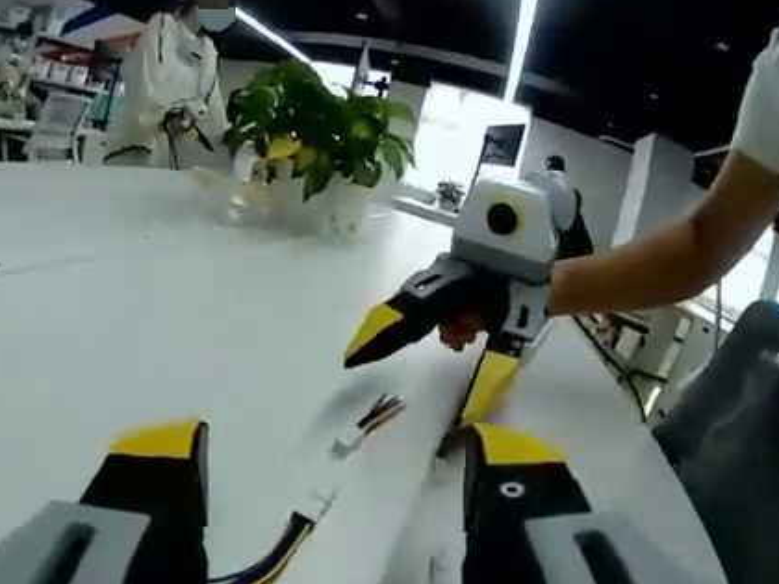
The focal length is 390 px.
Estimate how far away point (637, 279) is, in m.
0.285
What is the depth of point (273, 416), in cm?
20.6
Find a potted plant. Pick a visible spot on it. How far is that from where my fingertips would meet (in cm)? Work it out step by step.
Where the fingertips would meet: at (333, 399), depth: about 12.4 cm
Potted plant: at (329, 145), depth: about 67.1 cm
Ahead = object depth - fingertip depth = 67.1 - 12.4 = 54.7 cm
Right of the fingertips: about -1.8 cm
Down from the fingertips: about -23.0 cm
Total distance = sqrt(ahead^2 + right^2 + down^2) = sqrt(54.7^2 + (-1.8)^2 + (-23.0)^2) = 59.4 cm
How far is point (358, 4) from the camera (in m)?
4.162
